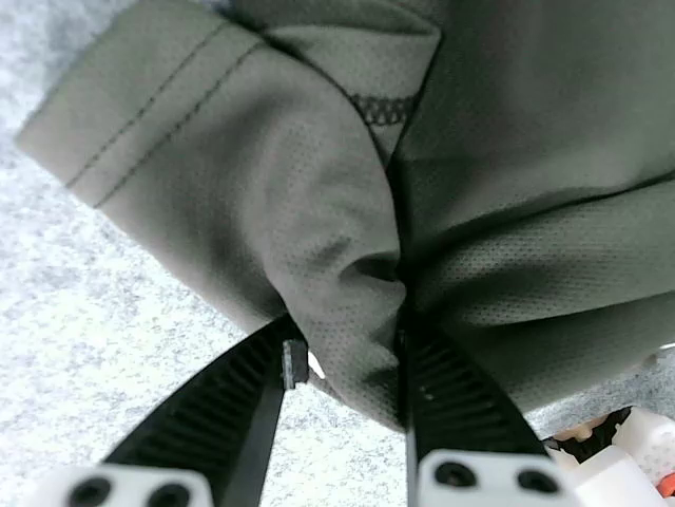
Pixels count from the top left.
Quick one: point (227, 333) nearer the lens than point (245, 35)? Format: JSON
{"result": false}
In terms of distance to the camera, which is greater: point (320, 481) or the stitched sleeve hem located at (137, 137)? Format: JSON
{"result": "point (320, 481)"}
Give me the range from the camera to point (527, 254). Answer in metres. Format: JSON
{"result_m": 0.125}
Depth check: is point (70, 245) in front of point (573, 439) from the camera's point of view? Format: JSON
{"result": true}
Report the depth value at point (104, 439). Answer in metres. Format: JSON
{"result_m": 0.172}
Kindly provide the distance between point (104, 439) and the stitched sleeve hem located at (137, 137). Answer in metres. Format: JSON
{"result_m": 0.123}
